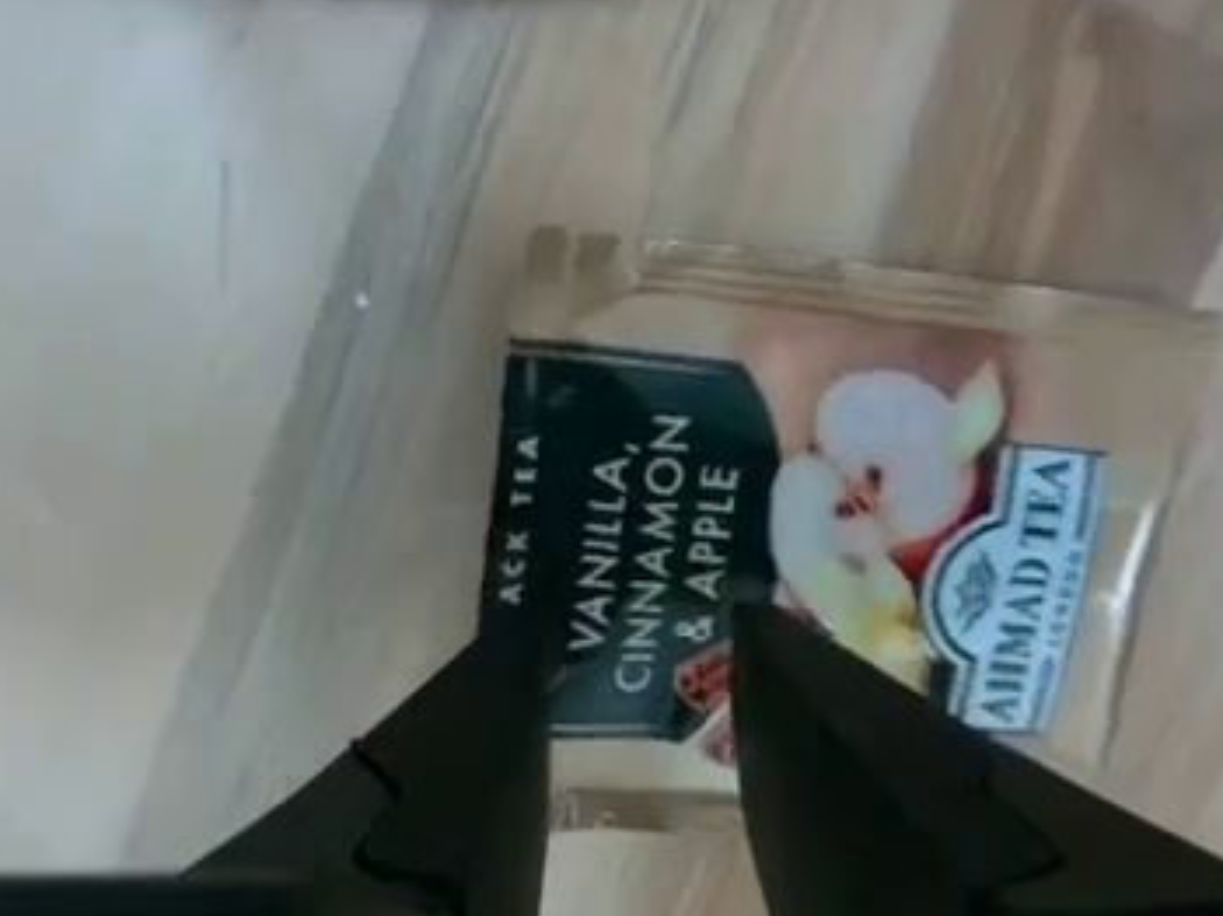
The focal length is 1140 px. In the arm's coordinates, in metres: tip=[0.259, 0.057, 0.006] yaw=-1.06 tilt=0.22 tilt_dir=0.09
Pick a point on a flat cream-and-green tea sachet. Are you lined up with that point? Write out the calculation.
Flat cream-and-green tea sachet: pixel (850, 540)
Where the gripper would land: (626, 621)
Error right in the image: about 0.025 m
Error up in the image: about 0.009 m
Image right, in the arm's axes = (cos(yaw), sin(yaw)) = (cos(-1.06), sin(-1.06)) = (0.489, -0.872)
Image up, in the arm's axes = (-sin(yaw), cos(yaw)) = (0.872, 0.489)
Move = error right * image right + error up * image up = 0.025 * (0.489, -0.872) + 0.009 * (0.872, 0.489) = (0.020, -0.017) m
Target = tip + move = (0.259, 0.057) + (0.020, -0.017) = (0.279, 0.040) m
Length of the move = sqrt(0.020^2 + (-0.017)^2) = 0.026 m
Lined up (within 0.02 m)? 0.026 >= 0.02, so no
